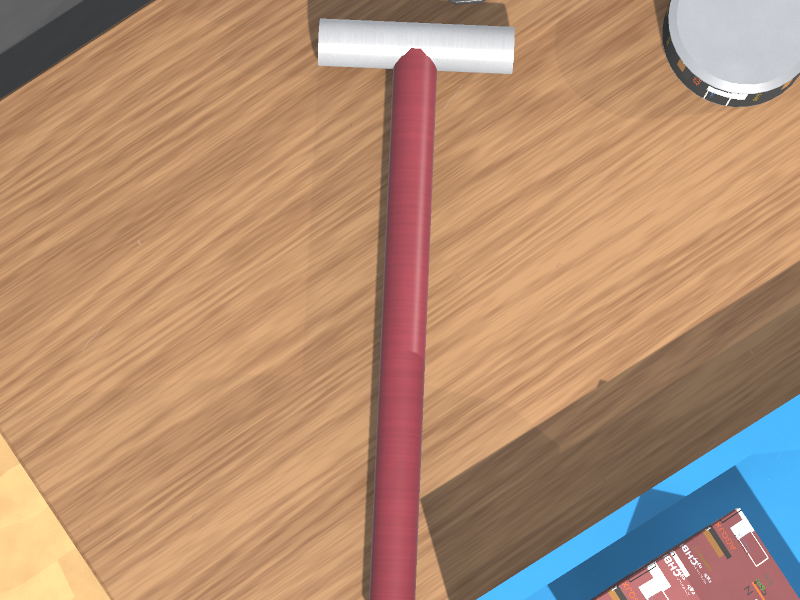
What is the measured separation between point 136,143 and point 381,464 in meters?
0.23

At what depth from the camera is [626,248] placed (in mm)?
1154

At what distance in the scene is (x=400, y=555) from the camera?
1.10m

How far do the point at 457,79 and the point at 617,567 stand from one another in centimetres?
29.1

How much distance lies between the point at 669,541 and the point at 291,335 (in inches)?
9.36

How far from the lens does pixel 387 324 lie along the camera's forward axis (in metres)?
1.12

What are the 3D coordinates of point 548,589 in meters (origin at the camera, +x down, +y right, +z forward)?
(0.158, 0.081, 1.115)

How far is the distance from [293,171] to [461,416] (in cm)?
16.9

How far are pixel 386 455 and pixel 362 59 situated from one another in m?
0.23

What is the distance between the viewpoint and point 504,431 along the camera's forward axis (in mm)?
1134

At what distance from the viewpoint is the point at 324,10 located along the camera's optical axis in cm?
117.9

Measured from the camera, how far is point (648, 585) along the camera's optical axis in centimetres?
102.2

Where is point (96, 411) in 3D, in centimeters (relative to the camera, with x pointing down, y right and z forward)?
(6.2, -16.8, 113.5)

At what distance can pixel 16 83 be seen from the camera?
126.7 centimetres

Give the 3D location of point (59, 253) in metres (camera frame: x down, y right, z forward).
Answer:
(-0.026, -0.192, 1.151)

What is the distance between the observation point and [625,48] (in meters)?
1.18

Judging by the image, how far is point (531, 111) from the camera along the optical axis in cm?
116.9

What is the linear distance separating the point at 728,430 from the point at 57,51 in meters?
0.47
